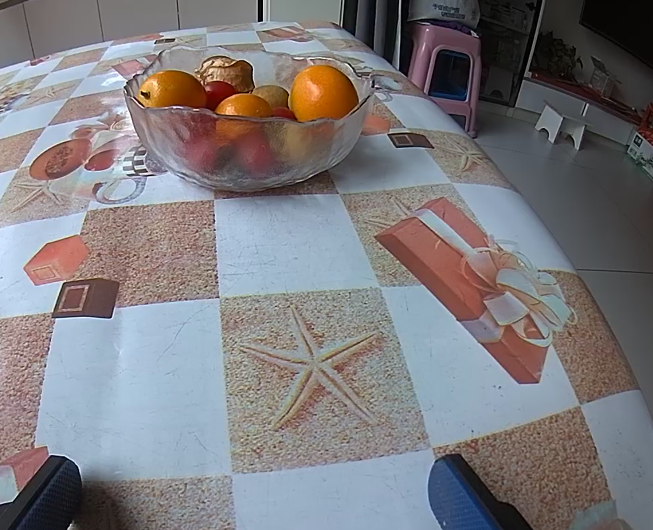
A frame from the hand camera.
Prompt: How far is point (54, 37) away from point (581, 321)?
[A] 42 inches
[B] 16 inches
[C] 25 inches
[D] 68 inches
Response: [D] 68 inches

Prompt: How far away from the viewer does point (88, 526) sit?
[A] 7 inches
[B] 3 inches
Response: [B] 3 inches

Prompt: Estimate depth: point (543, 204).
[A] 56 inches
[B] 115 inches
Response: [A] 56 inches

Prompt: From the camera's point of view, which is nearer: point (581, 321) or point (54, 37)?
[A] point (54, 37)
[B] point (581, 321)
Response: [B] point (581, 321)

Prompt: What's the depth to point (603, 394)?
[A] 5 inches
[B] 12 inches
[C] 8 inches
[D] 3 inches
Response: [A] 5 inches

Prompt: Tell me: point (129, 302) or point (201, 467), which is nearer the camera?
[A] point (201, 467)
[B] point (129, 302)
Response: [A] point (201, 467)

